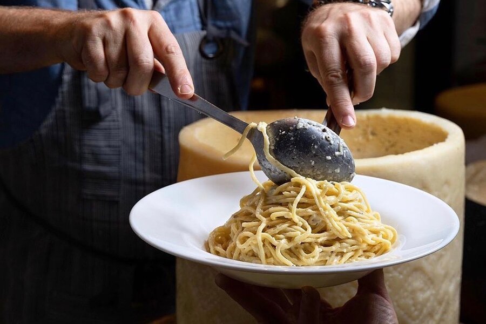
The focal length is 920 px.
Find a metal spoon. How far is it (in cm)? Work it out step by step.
Location: (283, 138)
Opposite edges: (149, 86), (353, 172)
Span in the image = √((353 − 149)² + (172 − 86)²) = 221 px
Physical span ≈ 20.2 cm
Depth = focal length × physical span ÷ span in the image = 920 × 20.2 ÷ 221 = 84.1 cm
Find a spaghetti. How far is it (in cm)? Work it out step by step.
Location: (301, 223)
Opposite edges: (216, 228), (395, 229)
Span in the image = √((395 − 216)² + (229 − 228)²) = 179 px
Physical span ≈ 16.2 cm
Depth = focal length × physical span ÷ span in the image = 920 × 16.2 ÷ 179 = 83.3 cm
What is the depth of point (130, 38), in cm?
85.5
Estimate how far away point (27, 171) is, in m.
1.145
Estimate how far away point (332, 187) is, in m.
0.850
